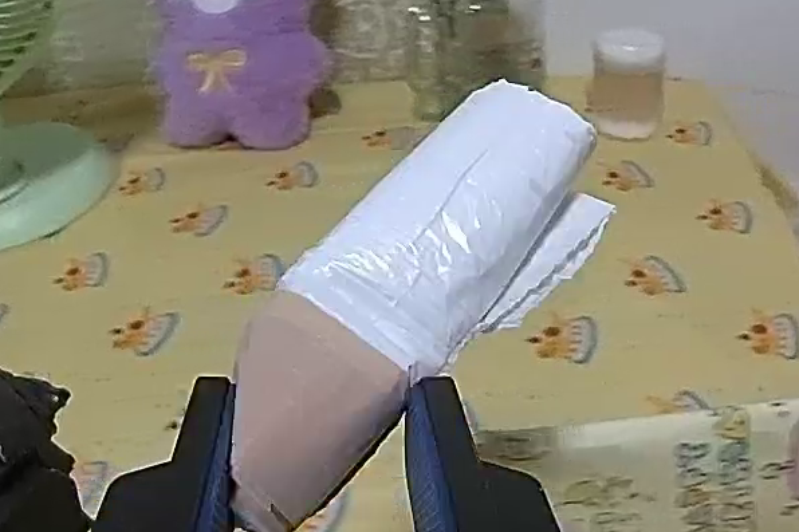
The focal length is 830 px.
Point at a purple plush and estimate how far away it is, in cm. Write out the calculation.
Pixel: (241, 60)
Endpoints: (160, 4), (311, 4)
Apparent span = 311 - 160 = 151 px
Actual span ≈ 11.8 cm
Distance = focal length * actual span / apparent span = 830 * 11.8 / 151 = 64.9 cm
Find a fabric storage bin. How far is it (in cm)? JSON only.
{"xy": [778, 479], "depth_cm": 24.2}
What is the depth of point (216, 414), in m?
0.109
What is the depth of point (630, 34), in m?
0.591
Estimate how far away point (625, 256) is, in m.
0.474
